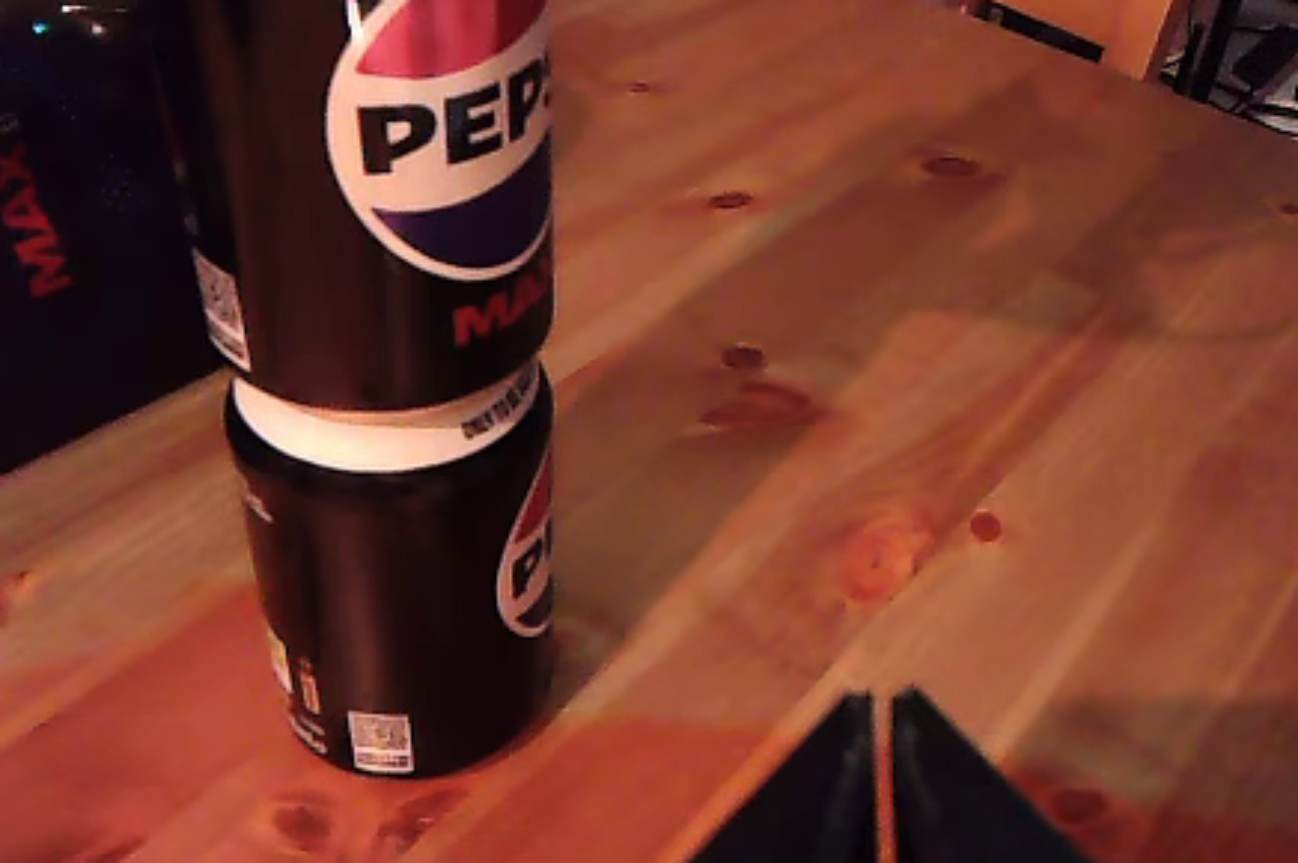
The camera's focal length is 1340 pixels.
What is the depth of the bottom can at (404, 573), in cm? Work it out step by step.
Real span ≈ 6.0 cm
Opposite edges: (259, 583), (550, 563)
Span in pixels = sqrt((550 - 259)^2 + (583 - 563)^2) = 292 px
Depth = focal length * real span / span in pixels = 1340 * 6.0 / 292 = 27.5 cm
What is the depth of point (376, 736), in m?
0.30
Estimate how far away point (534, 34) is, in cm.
22.3
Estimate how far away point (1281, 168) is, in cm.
64.4
